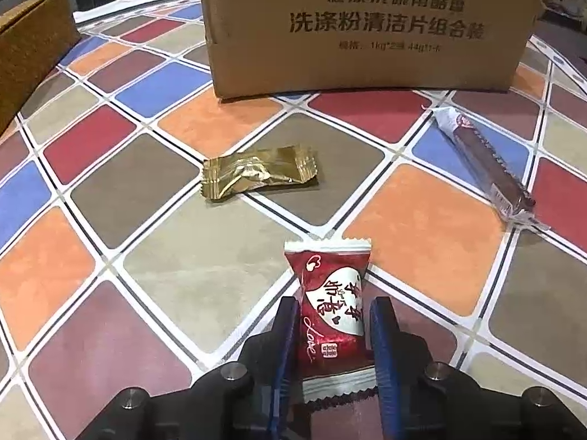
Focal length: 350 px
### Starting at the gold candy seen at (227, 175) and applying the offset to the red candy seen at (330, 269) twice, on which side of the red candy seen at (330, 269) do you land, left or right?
right

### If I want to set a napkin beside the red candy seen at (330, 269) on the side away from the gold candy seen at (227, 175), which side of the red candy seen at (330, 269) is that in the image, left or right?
right

